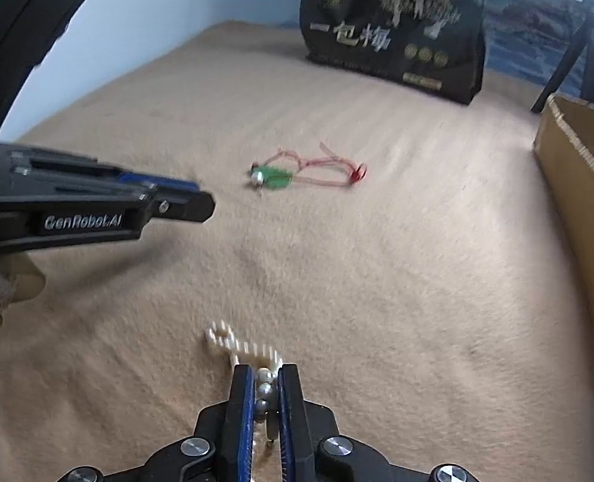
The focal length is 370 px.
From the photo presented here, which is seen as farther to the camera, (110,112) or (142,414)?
(110,112)

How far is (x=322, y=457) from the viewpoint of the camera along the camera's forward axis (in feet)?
0.224

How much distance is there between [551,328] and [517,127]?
263mm

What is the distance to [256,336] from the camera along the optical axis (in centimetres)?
17.1

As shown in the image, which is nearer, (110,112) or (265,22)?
(110,112)

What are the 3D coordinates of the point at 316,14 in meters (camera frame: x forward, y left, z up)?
(0.418, -0.031, 0.300)

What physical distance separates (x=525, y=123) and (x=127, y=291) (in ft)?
1.391

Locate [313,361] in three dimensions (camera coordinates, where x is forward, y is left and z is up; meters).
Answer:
(0.161, -0.008, -0.055)

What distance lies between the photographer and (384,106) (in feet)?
1.149

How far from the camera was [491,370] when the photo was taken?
151 mm

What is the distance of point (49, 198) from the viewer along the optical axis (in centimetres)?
9.7

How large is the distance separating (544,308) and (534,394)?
5.5cm

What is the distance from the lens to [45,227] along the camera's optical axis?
0.099 metres

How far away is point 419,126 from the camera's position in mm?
320

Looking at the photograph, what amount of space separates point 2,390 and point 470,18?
0.511m

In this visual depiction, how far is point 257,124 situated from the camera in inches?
12.85

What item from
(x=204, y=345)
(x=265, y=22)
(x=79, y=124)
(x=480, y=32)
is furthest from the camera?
(x=265, y=22)

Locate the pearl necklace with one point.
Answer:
(240, 348)
